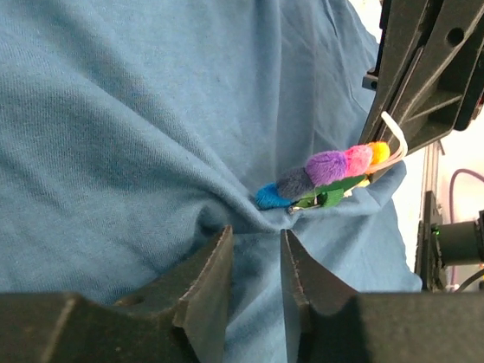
The answer for where the brooch at (328, 172) is vertically in the image relative to the shirt at (120, 112) is down.
In this photo, the way the shirt at (120, 112) must go, left or right, to reach the brooch at (328, 172) is right.
